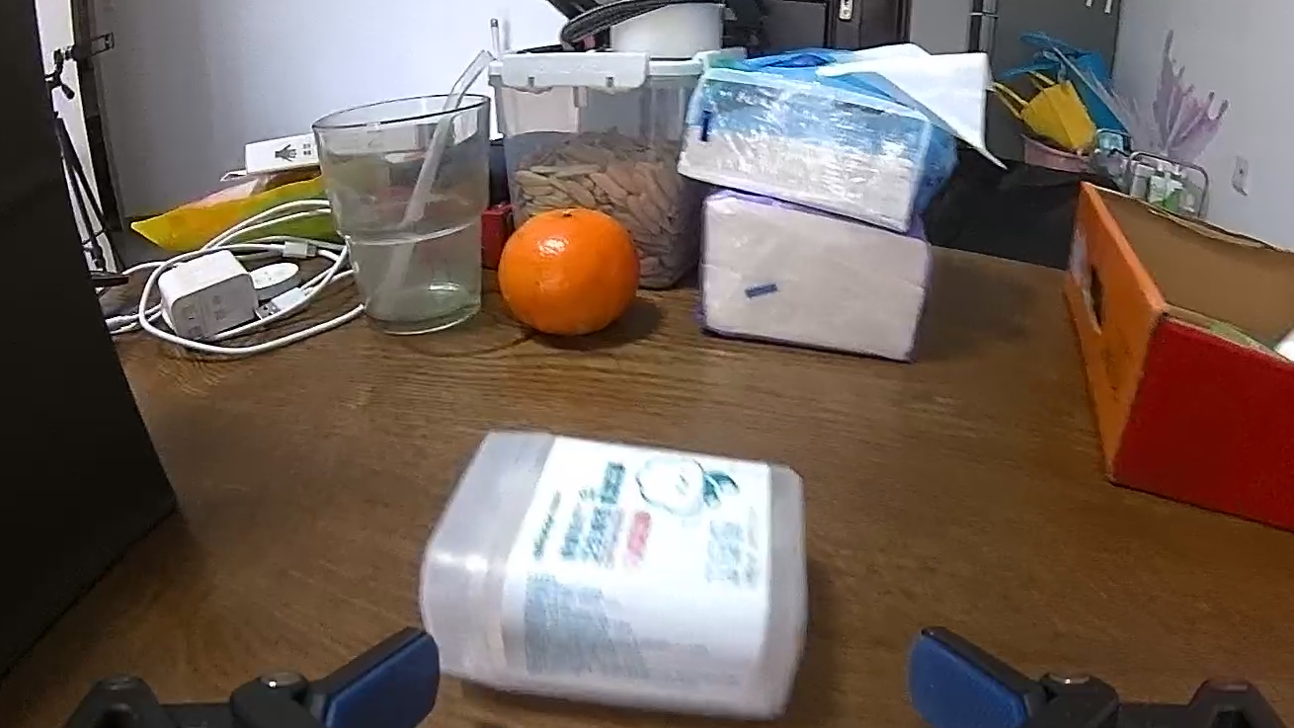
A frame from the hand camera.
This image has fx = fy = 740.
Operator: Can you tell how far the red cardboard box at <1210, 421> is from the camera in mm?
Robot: 220 mm
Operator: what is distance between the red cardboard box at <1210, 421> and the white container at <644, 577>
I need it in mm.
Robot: 216 mm
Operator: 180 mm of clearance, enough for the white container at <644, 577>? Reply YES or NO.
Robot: YES
